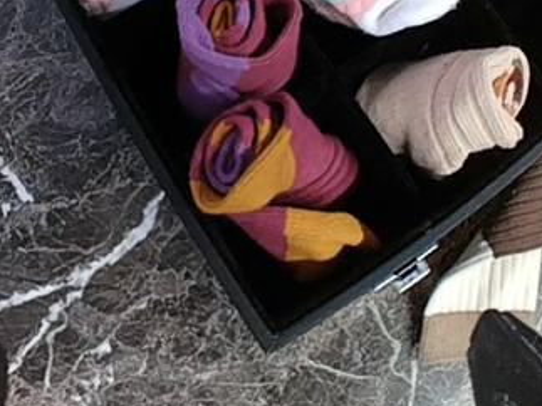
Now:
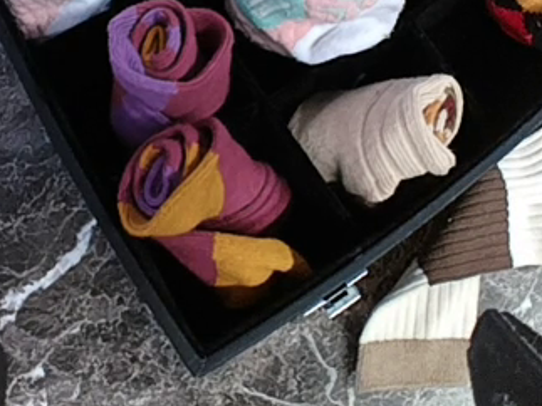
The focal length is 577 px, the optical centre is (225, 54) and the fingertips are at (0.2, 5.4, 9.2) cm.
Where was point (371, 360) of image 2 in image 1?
[435, 332]
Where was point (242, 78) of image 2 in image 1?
[310, 51]
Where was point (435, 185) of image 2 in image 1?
[503, 158]
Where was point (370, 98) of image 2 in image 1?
[438, 70]
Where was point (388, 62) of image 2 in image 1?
[453, 32]
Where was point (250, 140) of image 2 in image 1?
[318, 112]
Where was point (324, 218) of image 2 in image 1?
[392, 191]
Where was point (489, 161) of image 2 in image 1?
out of view
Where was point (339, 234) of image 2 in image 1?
[408, 207]
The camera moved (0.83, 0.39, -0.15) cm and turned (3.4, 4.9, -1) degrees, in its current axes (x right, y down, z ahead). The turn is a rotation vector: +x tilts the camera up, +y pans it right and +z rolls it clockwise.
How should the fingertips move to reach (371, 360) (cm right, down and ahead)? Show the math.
Match in image 1: (435, 332)
Lens distortion: too large to triangulate
Depth: about 25.5 cm
Right of the camera: about 7.3 cm
Down from the camera: about 15.4 cm
From the fingertips = (right, down, depth) - fingertips = (7.3, 15.4, 25.5) - (0.2, 5.4, 9.2) = (7.1, 10.0, 16.3) cm
Would closing now pinch that exact spot? no
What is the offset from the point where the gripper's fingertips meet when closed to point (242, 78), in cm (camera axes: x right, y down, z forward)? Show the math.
Match in image 1: (310, 51)
Lens distortion: small
Corrected for the turn = (310, 51) rotated by (-3.4, -4.9, 1) degrees = (260, 86)
Parallax in x = 260 - 242 = 18 px
Pixels from centre = 260 - 225 = 35 px
Depth = (focal length * move right - pixels from centre * move ahead) / parallax = (577 * 0.83 - 35 * (-0.15)) / 18 = (478.91 - (-5.25)) / 18 = 484.16 / 18 = 26.9 cm
Right of the camera = (x - centre x) * depth / focal length = (242 - 225) * 26.9 / 577 = 0.8 cm
Down from the camera = (y - centre y) * depth / focal length = (78 - 54) * 26.9 / 577 = 1.1 cm
From the fingertips = (right, down, depth) - fingertips = (0.8, 1.1, 26.9) - (0.2, 5.4, 9.2) = (0.6, -4.3, 17.7) cm
Would closing now pinch that exact spot? no
